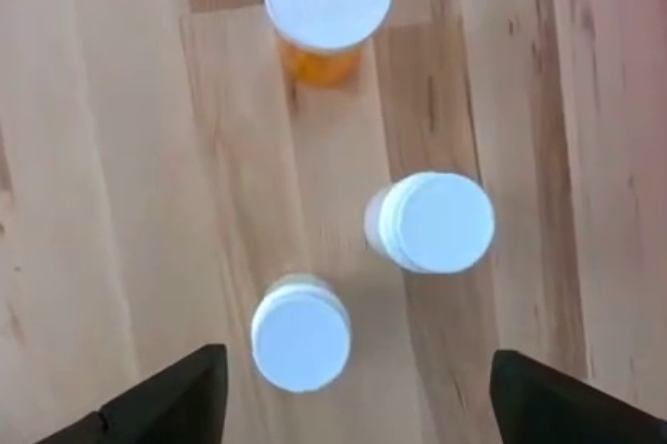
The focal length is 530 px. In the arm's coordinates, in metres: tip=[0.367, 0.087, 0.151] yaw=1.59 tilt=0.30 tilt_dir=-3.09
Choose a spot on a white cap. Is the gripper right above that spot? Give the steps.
White cap: pixel (325, 17)
Going straight down, the gripper lands at: (351, 328)
Gap right in the image: about -0.010 m
Gap up in the image: about 0.109 m
Image right, in the arm's axes = (cos(yaw), sin(yaw)) = (cos(1.59), sin(1.59)) = (-0.019, 1.000)
Image up, in the arm's axes = (-sin(yaw), cos(yaw)) = (-1.000, -0.019)
Move = gap right * image right + gap up * image up = -0.010 * (-0.019, 1.000) + 0.109 * (-1.000, -0.019) = (-0.109, -0.012) m
Target = tip + move = (0.367, 0.087) + (-0.109, -0.012) = (0.258, 0.075) m
Length of the move = sqrt((-0.109)^2 + (-0.012)^2) = 0.110 m
Lined up (within 0.02 m)? 0.110 >= 0.02, so no
